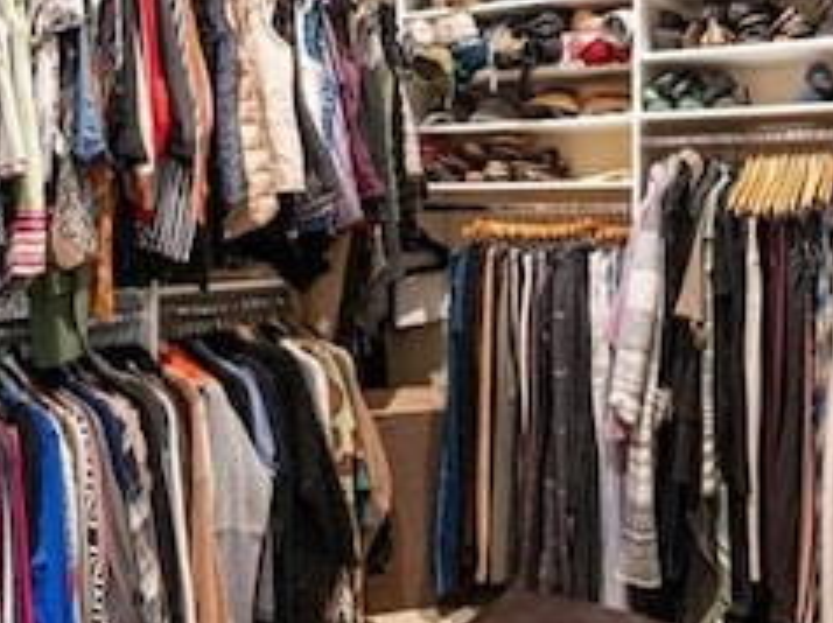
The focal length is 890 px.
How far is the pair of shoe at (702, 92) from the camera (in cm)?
270.7
